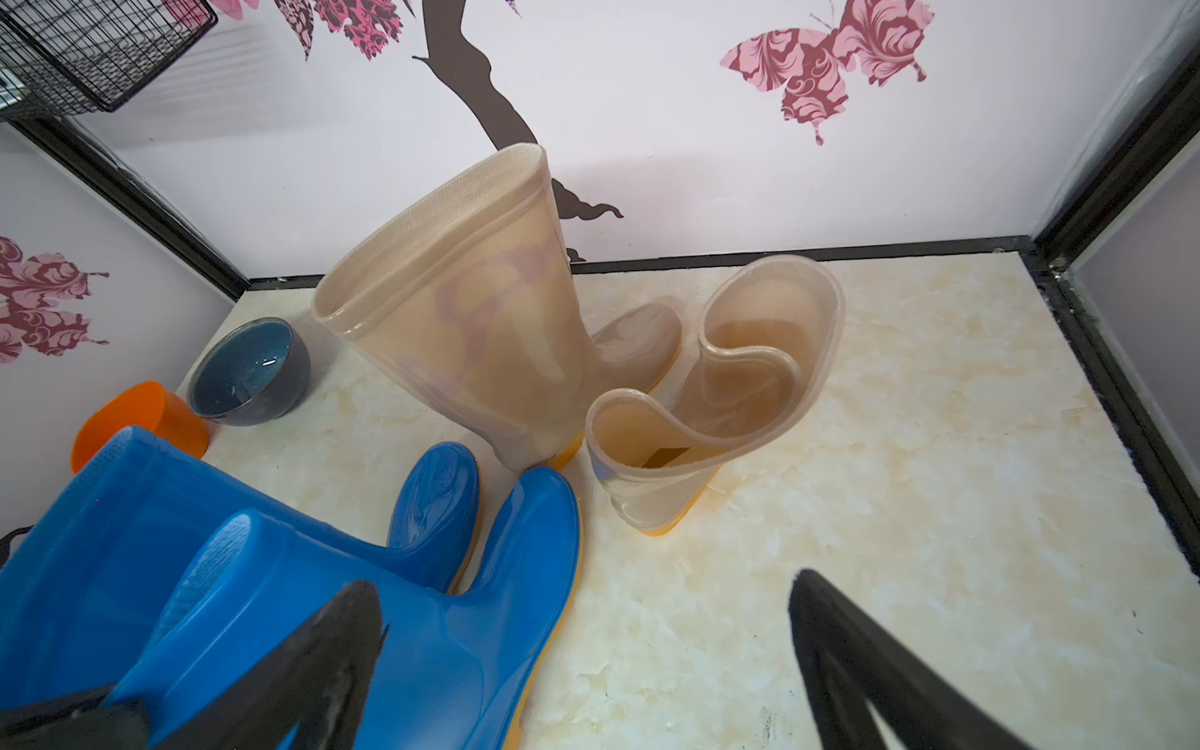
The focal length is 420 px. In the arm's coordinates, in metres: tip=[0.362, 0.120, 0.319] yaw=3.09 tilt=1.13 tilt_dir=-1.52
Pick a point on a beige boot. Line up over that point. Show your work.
Beige boot: pixel (452, 300)
Spot straight below the gripper: (671, 676)
Gap right in the image ~ -0.103 m
Gap up in the image ~ 0.173 m
Image right, in the arm's axes = (cos(yaw), sin(yaw)) = (cos(3.09), sin(3.09)) = (-0.999, 0.052)
Image up, in the arm's axes = (-sin(yaw), cos(yaw)) = (-0.052, -0.999)
Move = gap right * image right + gap up * image up = -0.103 * (-0.999, 0.052) + 0.173 * (-0.052, -0.999) = (0.094, -0.178) m
Target = tip + move = (0.362, 0.120) + (0.094, -0.178) = (0.456, -0.058) m
Distance to move = sqrt(0.094**2 + (-0.178)**2) = 0.201 m
Already lined up (within 0.02 m)? 0.201 >= 0.02, so no
